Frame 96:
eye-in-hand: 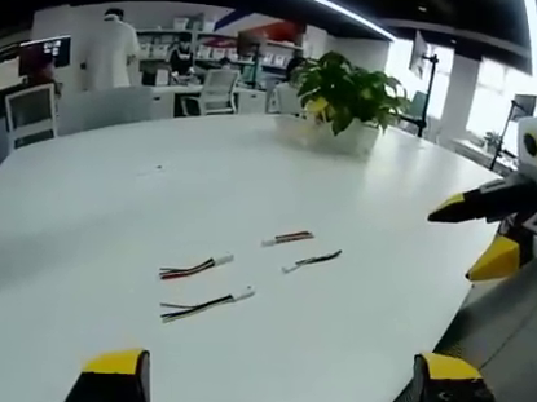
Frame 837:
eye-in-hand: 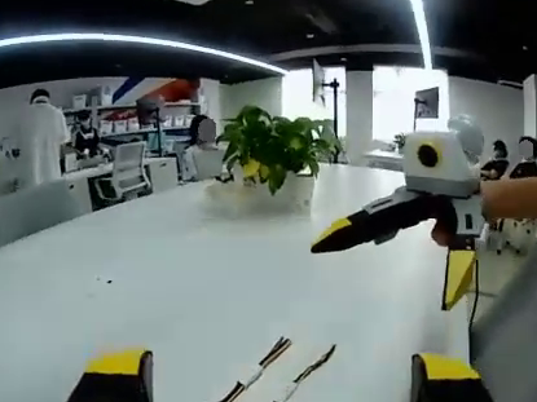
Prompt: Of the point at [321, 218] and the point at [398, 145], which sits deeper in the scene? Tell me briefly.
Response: The point at [398, 145] is farther.

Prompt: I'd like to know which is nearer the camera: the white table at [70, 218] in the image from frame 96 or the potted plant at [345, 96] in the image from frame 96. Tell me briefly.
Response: The white table is closest.

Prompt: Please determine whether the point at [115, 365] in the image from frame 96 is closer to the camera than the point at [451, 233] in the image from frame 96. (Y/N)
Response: Y

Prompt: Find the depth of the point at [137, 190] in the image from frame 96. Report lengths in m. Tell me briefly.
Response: It's roughly 0.476 m from the lens.

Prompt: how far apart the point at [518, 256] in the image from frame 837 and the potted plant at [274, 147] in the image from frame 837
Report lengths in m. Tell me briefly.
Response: 2.918 m

